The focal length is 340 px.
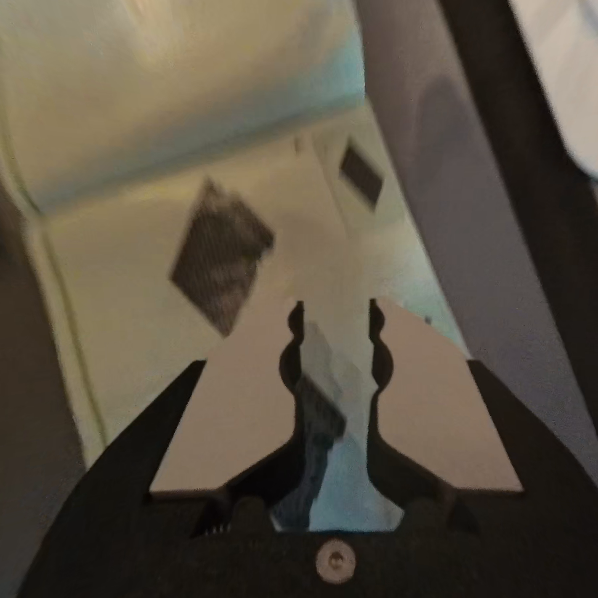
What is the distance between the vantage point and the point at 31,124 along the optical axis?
183 millimetres

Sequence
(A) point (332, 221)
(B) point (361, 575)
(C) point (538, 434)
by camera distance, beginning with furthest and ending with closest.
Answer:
1. (A) point (332, 221)
2. (C) point (538, 434)
3. (B) point (361, 575)

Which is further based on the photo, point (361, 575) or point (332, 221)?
point (332, 221)

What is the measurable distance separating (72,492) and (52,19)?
0.738 ft

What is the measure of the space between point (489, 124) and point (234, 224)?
5.97 inches

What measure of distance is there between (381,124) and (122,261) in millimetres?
152

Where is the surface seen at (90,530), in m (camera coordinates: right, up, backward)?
(-0.034, -0.039, -0.058)

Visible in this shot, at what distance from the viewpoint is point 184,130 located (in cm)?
18.2

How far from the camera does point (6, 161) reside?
0.183m

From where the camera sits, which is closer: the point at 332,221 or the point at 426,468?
the point at 426,468

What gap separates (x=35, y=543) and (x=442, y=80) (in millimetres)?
301

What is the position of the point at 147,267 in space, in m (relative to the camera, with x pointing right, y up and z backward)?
(-0.070, 0.013, -0.173)

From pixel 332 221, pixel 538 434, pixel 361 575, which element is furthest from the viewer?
pixel 332 221

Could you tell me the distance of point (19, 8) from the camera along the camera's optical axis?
0.195 metres

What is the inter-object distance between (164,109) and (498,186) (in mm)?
174

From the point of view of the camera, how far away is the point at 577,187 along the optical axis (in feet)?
0.571

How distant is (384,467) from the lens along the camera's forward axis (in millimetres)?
67

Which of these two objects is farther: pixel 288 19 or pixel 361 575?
pixel 288 19

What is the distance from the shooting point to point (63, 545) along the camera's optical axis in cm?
5.7

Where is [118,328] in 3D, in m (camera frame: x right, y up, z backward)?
(-0.081, -0.015, -0.167)

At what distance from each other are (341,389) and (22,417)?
14.3 centimetres

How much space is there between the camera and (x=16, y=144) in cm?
18.3

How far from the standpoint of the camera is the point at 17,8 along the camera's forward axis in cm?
19.6
